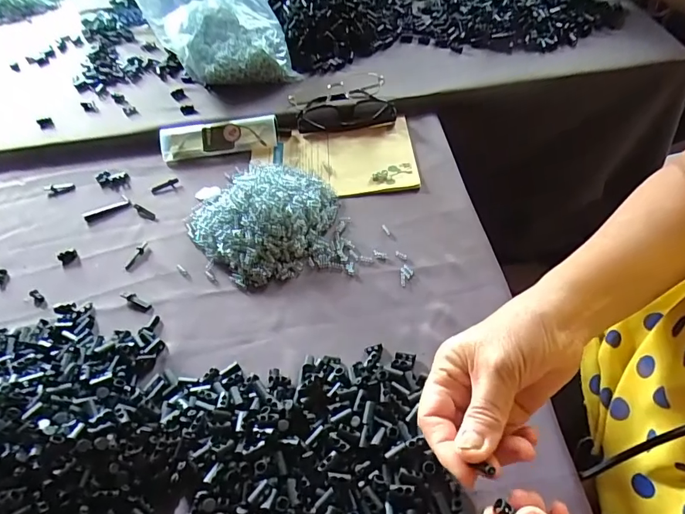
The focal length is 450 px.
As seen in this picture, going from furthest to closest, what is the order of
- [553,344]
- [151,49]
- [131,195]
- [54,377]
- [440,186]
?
[151,49] → [131,195] → [440,186] → [54,377] → [553,344]

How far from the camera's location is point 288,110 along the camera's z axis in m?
0.64

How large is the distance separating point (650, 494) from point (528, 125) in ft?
1.59

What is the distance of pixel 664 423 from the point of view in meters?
0.33

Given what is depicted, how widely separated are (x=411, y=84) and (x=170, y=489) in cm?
56.4

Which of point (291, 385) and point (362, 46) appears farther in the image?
point (362, 46)

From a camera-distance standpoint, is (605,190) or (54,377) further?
(605,190)

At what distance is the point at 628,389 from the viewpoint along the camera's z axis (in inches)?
14.83

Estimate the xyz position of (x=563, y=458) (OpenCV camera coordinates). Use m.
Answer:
(0.164, 0.150, 0.326)

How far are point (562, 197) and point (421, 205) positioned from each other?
43.9cm

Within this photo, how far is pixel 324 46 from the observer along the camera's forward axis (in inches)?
28.09

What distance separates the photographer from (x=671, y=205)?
0.34m

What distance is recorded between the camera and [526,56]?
66.4 centimetres

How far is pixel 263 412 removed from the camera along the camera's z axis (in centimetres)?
37.2

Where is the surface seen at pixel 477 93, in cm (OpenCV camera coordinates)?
(19.0, -23.0, 62.4)

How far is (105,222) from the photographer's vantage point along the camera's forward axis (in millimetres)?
570

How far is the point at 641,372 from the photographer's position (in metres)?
0.37

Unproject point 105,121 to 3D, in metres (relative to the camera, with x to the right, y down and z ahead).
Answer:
(-0.345, -0.197, 0.678)

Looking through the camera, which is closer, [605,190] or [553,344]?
[553,344]

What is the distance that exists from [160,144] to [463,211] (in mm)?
415

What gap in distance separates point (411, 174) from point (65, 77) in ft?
2.04

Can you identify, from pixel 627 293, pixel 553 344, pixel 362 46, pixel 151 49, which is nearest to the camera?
pixel 553 344

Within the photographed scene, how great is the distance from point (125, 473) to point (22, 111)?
2.067ft
